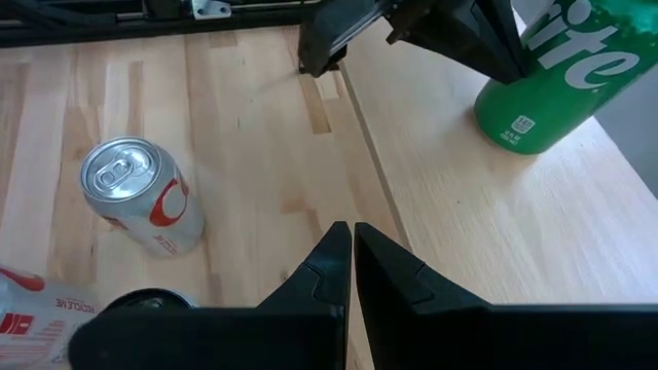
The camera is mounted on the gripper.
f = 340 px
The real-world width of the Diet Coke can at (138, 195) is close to 0.063 metres.
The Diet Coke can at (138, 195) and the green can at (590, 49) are 0.286 metres apart.
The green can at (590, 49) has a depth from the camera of 0.174 metres.
